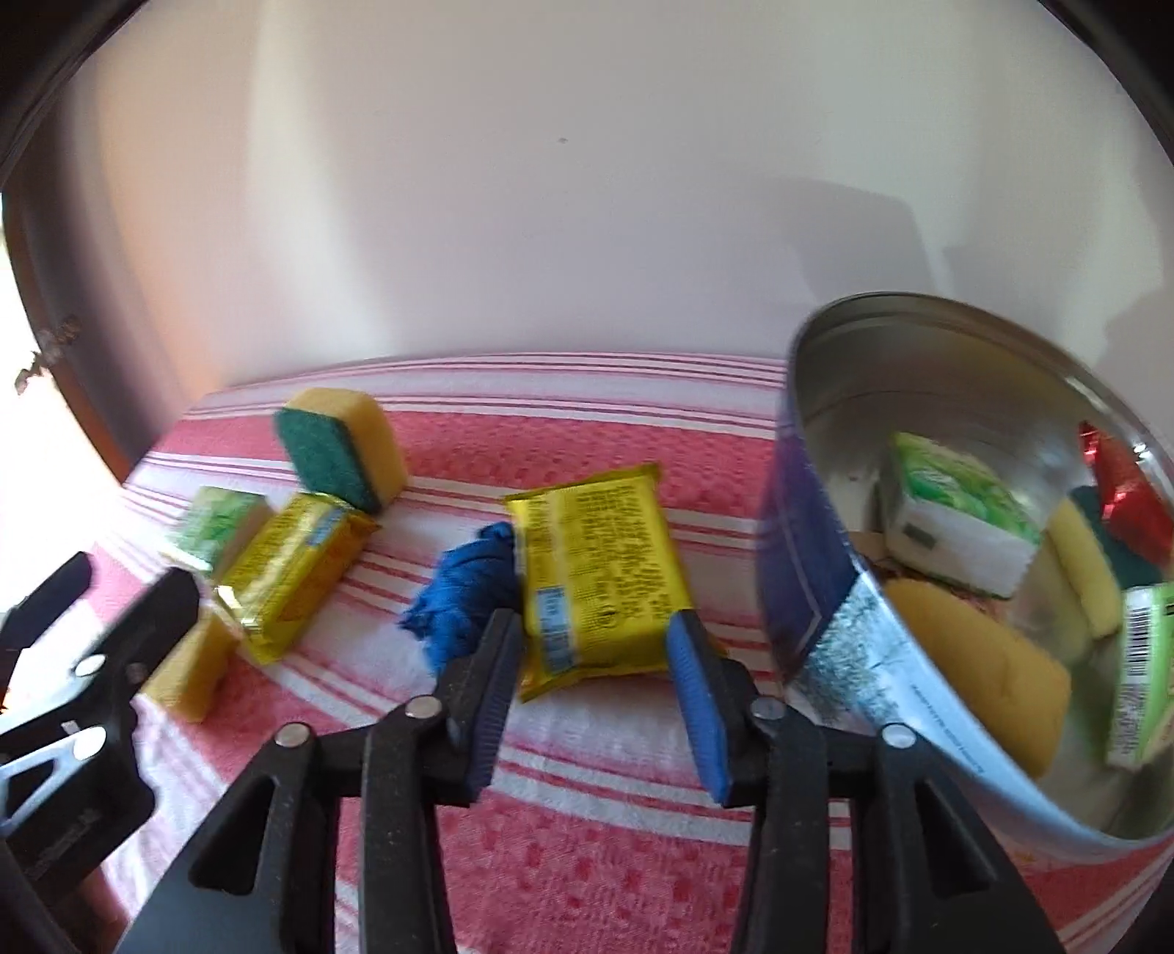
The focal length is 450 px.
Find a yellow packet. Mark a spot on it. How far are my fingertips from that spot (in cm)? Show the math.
Where the fingertips would meet: at (592, 631), depth ≈ 12.9 cm
Yellow packet: at (601, 574), depth ≈ 14.1 cm
Ahead = object depth - fingertip depth = 14.1 - 12.9 = 1.2 cm
Right of the fingertips ≈ 0.3 cm
Down from the fingertips ≈ -1.5 cm
Total distance = √(ahead² + right² + down²) = √(1.2² + 0.3² + (-1.5)²) = 1.9 cm
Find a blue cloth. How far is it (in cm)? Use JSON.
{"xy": [475, 581], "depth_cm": 13.8}
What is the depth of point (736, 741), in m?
0.069
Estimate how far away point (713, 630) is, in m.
0.144
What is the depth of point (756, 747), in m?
0.068
